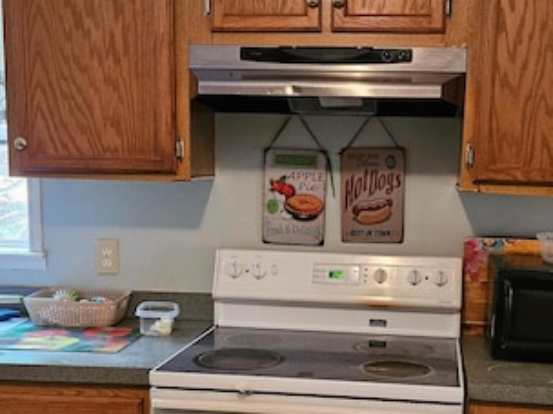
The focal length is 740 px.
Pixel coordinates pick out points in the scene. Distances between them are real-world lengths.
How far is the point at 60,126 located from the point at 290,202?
0.75m

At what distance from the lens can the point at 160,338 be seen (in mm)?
2255

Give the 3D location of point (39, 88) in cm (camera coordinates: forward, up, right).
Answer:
(226, 35, -69)

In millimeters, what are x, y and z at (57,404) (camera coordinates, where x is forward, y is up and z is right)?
(1945, -520, -575)

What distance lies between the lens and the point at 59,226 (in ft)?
8.60

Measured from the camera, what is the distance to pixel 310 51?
2042 millimetres

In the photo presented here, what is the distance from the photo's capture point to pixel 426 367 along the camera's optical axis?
1.89 m

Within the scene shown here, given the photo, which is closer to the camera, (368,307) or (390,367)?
(390,367)

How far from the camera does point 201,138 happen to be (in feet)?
7.73

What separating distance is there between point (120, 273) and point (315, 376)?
1.03 m

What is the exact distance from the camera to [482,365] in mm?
1929

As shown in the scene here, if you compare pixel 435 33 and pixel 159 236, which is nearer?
pixel 435 33

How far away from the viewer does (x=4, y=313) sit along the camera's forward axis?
255 cm

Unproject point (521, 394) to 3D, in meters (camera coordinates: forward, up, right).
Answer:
(1.74, -0.46, 0.60)

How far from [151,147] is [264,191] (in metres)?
0.44

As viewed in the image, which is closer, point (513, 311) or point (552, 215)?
point (513, 311)

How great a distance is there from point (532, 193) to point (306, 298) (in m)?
0.75

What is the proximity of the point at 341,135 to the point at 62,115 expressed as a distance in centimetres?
86

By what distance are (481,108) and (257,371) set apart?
0.95 meters

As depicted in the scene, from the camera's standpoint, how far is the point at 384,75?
199 centimetres

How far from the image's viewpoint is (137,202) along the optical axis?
258 centimetres
